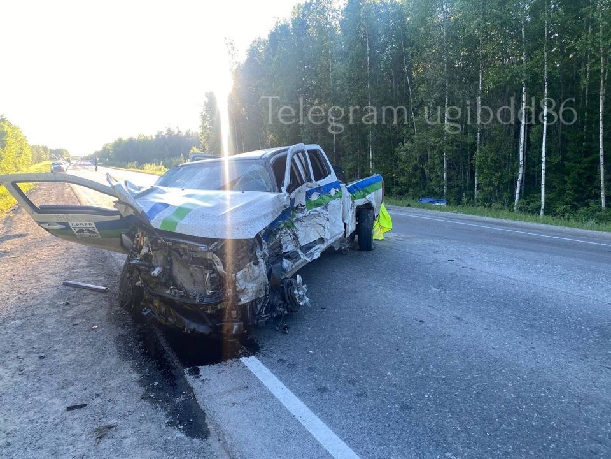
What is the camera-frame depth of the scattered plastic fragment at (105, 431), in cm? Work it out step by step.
Edge pixels: (95, 441), (116, 423)
Actual size across the view ≈ 18.5 cm
Size in the image = √((116 - 95)² + (441 - 423)²) = 28 px
Focal length ≈ 380 px
Distance = focal length × actual size / size in the image = 380 × 18.5 / 28 = 251.1 cm
